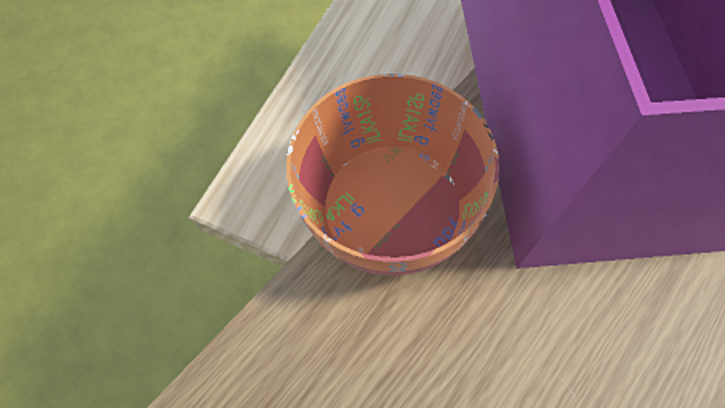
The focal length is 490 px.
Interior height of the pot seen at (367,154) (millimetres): 61 millimetres
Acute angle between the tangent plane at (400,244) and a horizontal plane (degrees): 0 degrees
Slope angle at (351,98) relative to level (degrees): 87 degrees
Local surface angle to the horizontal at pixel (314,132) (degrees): 86 degrees
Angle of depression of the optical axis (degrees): 67 degrees
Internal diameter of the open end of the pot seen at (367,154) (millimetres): 108 millimetres
